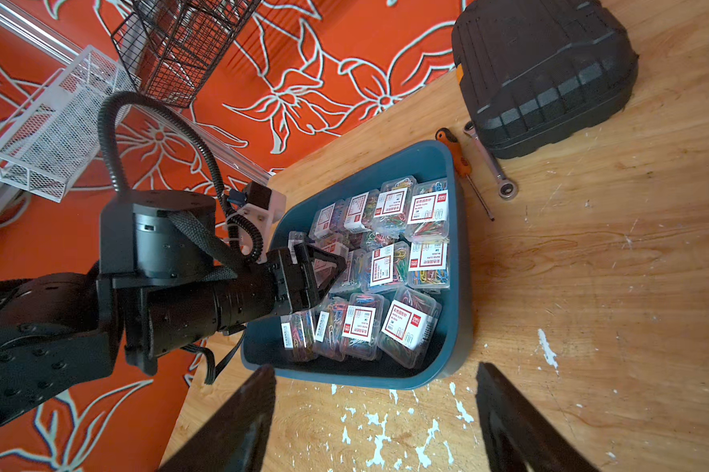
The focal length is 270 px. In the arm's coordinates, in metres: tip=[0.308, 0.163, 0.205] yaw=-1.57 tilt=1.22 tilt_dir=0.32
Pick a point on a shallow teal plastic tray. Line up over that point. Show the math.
Shallow teal plastic tray: at (462, 283)
Going straight down, the gripper lands at: (537, 413)
Gap right in the image ≈ -0.015 m
Gap up in the image ≈ 0.084 m
Image right, in the arm's axes = (cos(yaw), sin(yaw)) = (cos(-1.57), sin(-1.57)) = (0.001, -1.000)
Image up, in the arm's axes = (-sin(yaw), cos(yaw)) = (1.000, 0.001)
Move = gap right × image right + gap up × image up = -0.015 × (0.001, -1.000) + 0.084 × (1.000, 0.001) = (0.084, 0.015) m
Goal = tip + move = (0.308, 0.163) + (0.084, 0.015) = (0.392, 0.178) m
Distance to move = √(0.084² + 0.015²) = 0.085 m
Already lined up (within 0.02 m)? 0.085 ≥ 0.02, so no
